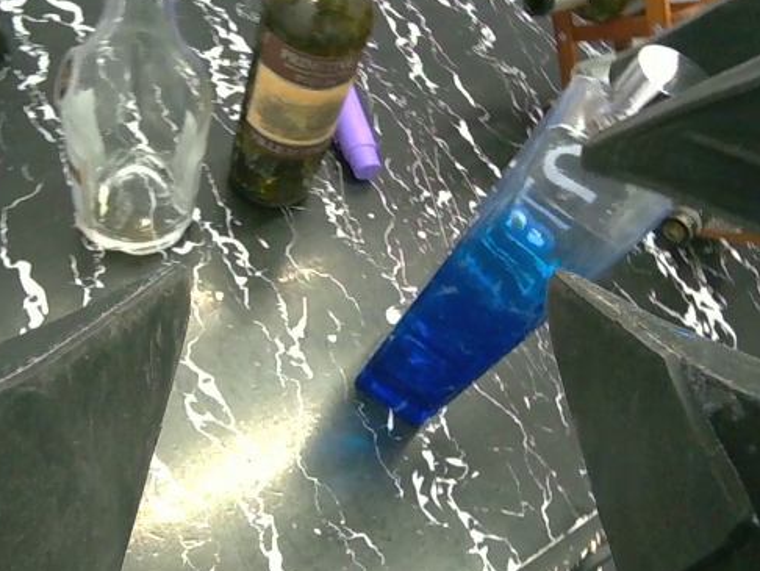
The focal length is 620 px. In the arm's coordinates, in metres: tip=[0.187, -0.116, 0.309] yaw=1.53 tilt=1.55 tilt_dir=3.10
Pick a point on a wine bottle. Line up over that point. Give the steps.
Wine bottle: at (315, 27)
Where the gripper would land: (218, 524)
Error right in the picture ≈ -0.004 m
Error up in the picture ≈ 0.242 m
Picture right, in the arm's axes = (cos(yaw), sin(yaw)) = (cos(1.53), sin(1.53)) = (0.041, 0.999)
Picture up, in the arm's axes = (-sin(yaw), cos(yaw)) = (-0.999, 0.041)
Move = error right × picture right + error up × picture up = -0.004 × (0.041, 0.999) + 0.242 × (-0.999, 0.041) = (-0.242, 0.006) m
Target = tip + move = (0.187, -0.116) + (-0.242, 0.006) = (-0.055, -0.110) m
Length of the move = √((-0.242)² + 0.006²) = 0.242 m
Already lined up (within 0.02 m)? 0.242 ≥ 0.02, so no
